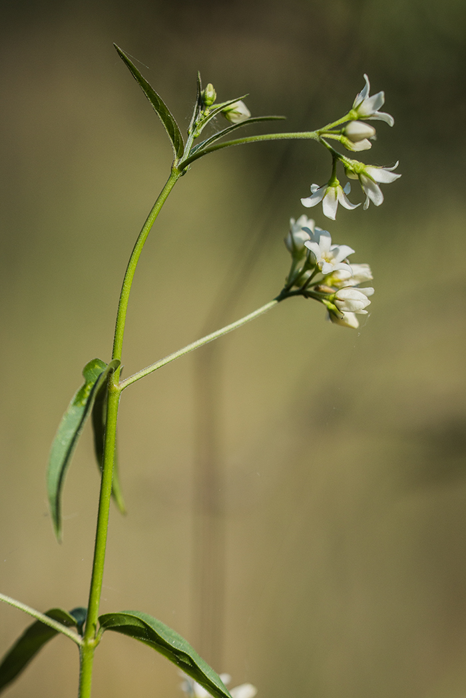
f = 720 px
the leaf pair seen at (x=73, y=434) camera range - 114 mm
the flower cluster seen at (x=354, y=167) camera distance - 126 mm
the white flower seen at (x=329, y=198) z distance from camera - 128 mm
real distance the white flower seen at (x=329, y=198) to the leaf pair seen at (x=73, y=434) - 61 mm
